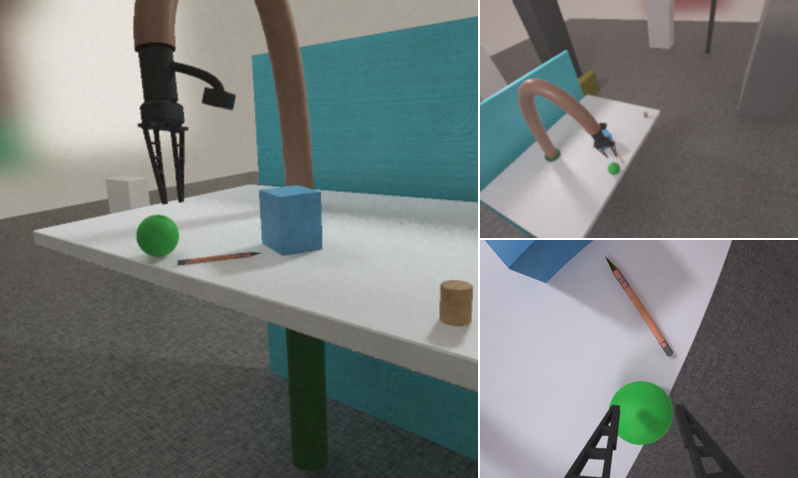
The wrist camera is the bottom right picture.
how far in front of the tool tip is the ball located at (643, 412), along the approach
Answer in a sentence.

Depth-wise, along the approach, the ball located at (643, 412) lies in front of the fingers by 20 mm.

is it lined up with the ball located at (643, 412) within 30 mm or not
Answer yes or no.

Yes

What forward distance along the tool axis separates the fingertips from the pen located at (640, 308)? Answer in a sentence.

The along-axis distance from the fingertips to the pen located at (640, 308) works out to 84 mm.

